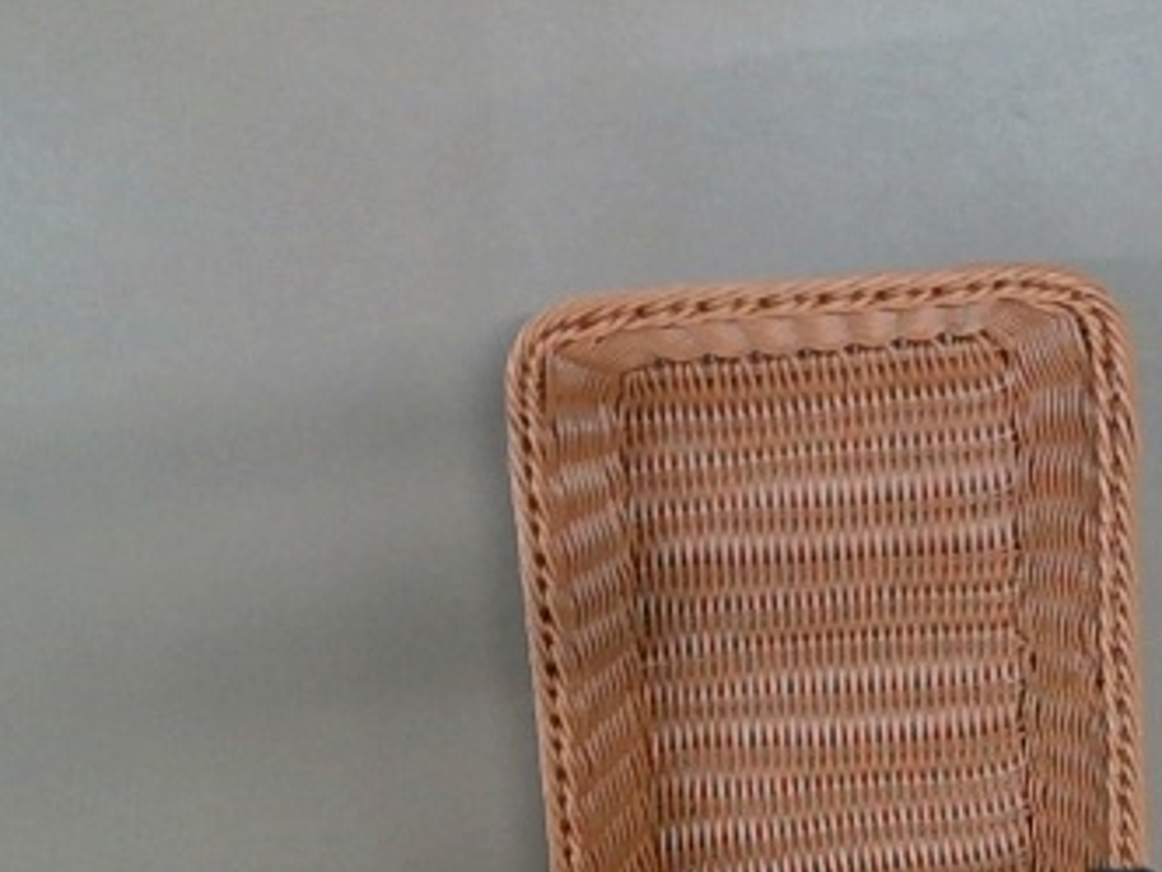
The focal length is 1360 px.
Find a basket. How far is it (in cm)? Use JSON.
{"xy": [544, 681], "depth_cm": 55.1}
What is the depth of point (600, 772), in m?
0.578
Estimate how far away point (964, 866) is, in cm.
61.8
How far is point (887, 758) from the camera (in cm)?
61.0
